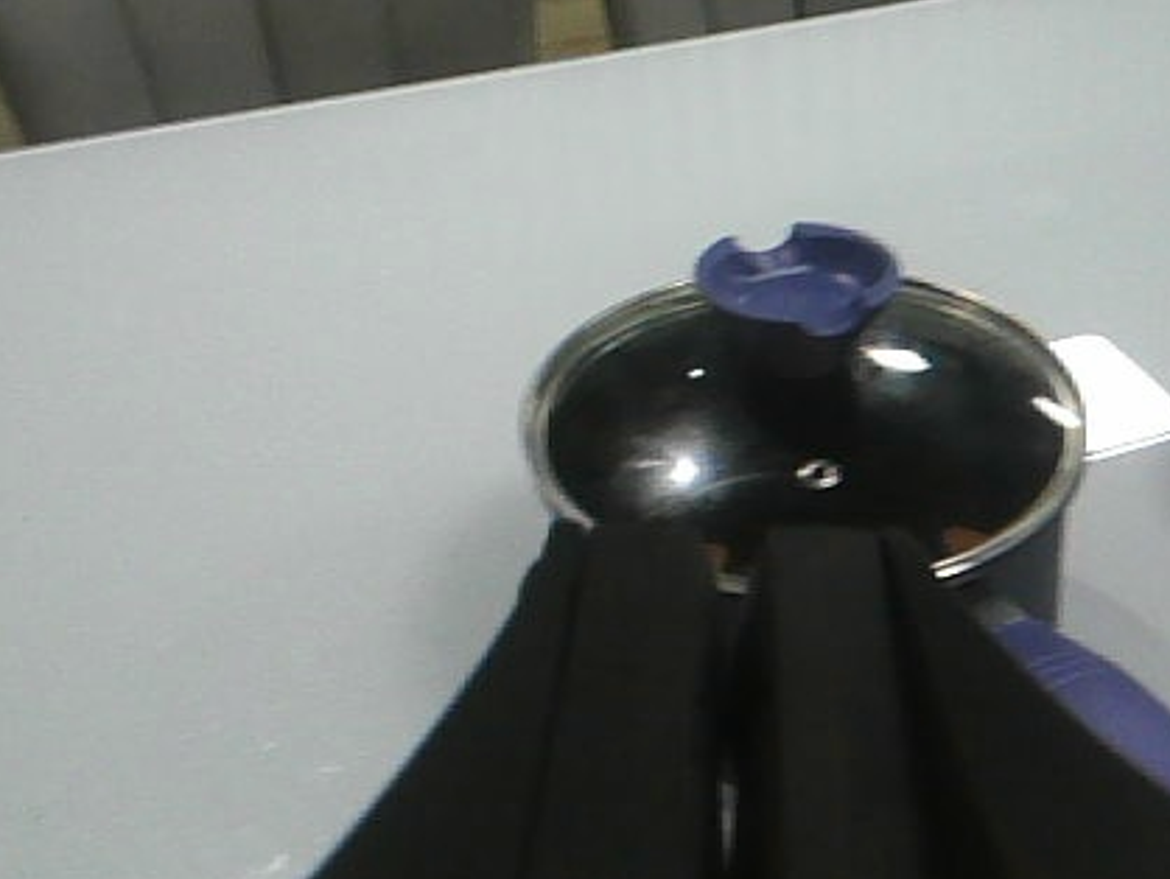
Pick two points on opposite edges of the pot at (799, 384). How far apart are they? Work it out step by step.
Real size ≈ 17.1 cm
Edge pixels: (532, 385), (1084, 434)
Apparent size = √((1084 - 532)² + (434 - 385)²) = 554 px
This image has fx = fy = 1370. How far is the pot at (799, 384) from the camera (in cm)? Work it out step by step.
Depth = focal length × real size / apparent size = 1370 × 17.1 / 554 = 42.3 cm
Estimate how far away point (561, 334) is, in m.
0.631
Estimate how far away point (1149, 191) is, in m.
0.731
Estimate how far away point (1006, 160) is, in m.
0.773
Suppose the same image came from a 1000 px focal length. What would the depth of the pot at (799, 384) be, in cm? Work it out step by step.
Depth = focal length × real size / apparent size = 1000 × 17.1 / 554 = 30.9 cm
